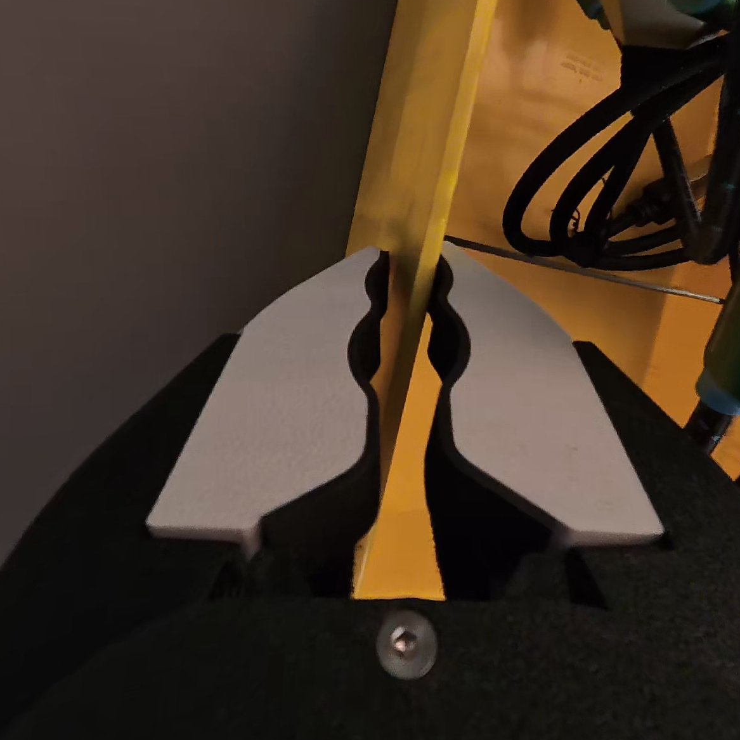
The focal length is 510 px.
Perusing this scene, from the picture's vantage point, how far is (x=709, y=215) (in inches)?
3.16

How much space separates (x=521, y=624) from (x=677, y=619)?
1.8cm

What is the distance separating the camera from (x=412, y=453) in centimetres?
24.8

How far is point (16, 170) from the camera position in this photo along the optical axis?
0.546 ft

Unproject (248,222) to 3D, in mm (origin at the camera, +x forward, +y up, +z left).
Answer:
(192, 59, 45)

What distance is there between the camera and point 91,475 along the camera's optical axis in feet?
0.249

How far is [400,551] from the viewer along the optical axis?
25.2 cm

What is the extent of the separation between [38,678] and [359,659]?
32 mm

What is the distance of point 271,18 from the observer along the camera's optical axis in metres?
0.169

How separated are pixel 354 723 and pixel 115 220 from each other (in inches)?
6.95

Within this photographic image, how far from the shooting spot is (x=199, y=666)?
5.5cm

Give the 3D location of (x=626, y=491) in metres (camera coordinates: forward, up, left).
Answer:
(0.069, -0.015, -0.035)

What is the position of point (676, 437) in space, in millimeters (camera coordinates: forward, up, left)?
(75, -9, -46)

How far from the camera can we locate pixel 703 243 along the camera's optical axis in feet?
0.288

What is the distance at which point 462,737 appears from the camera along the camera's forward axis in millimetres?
49
